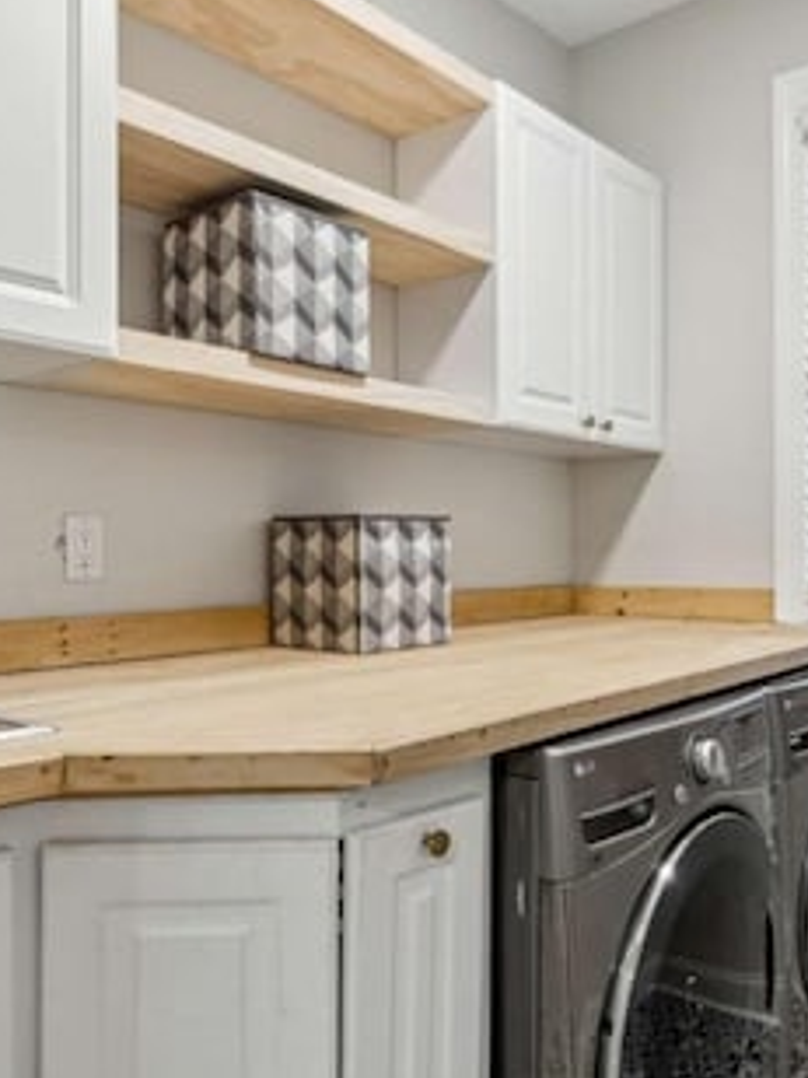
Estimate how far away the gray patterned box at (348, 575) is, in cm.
204.1
